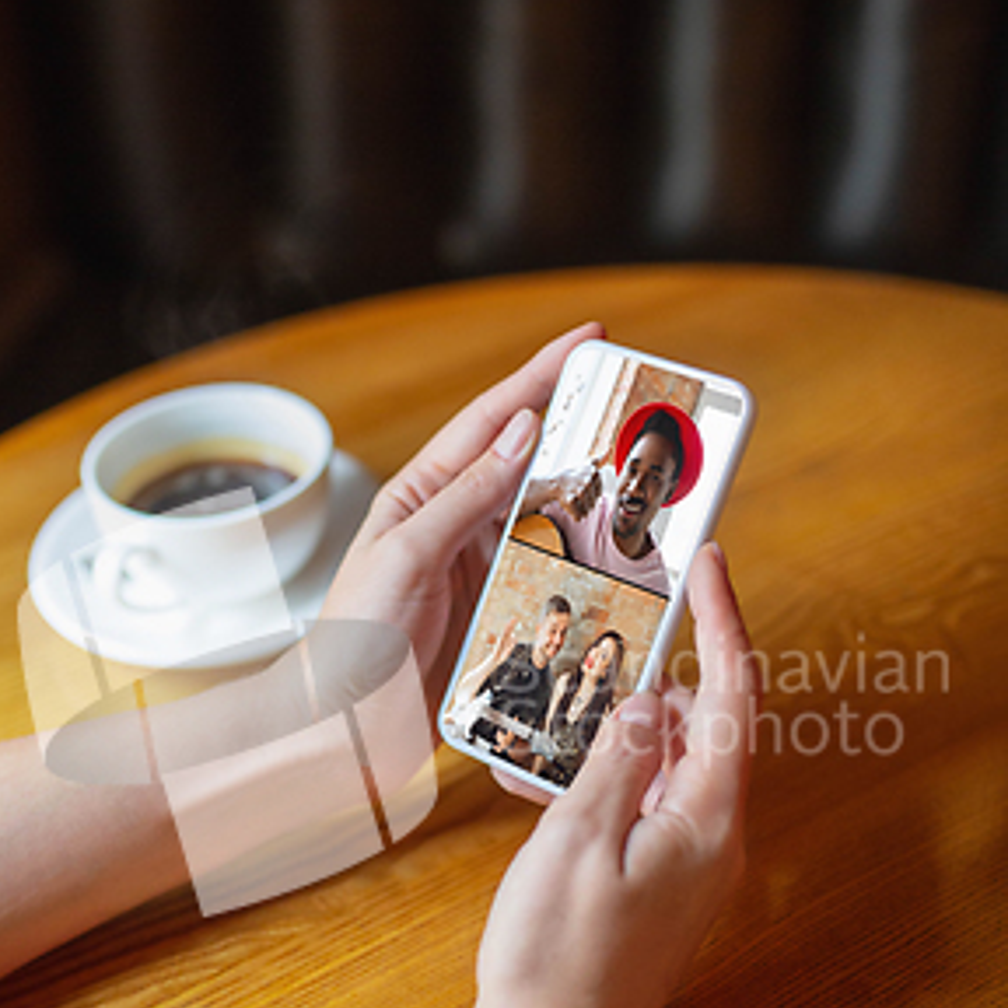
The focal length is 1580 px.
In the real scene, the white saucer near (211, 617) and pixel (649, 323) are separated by thirty-one centimetres, point to point.
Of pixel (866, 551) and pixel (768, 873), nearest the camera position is pixel (768, 873).
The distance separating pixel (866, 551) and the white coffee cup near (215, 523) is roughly thirty centimetres.
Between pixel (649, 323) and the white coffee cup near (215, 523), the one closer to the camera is the white coffee cup near (215, 523).
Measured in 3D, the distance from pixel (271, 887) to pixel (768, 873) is eighteen centimetres.
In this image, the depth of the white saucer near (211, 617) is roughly sixty-four centimetres.
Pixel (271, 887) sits fifty-nine centimetres from the camera.
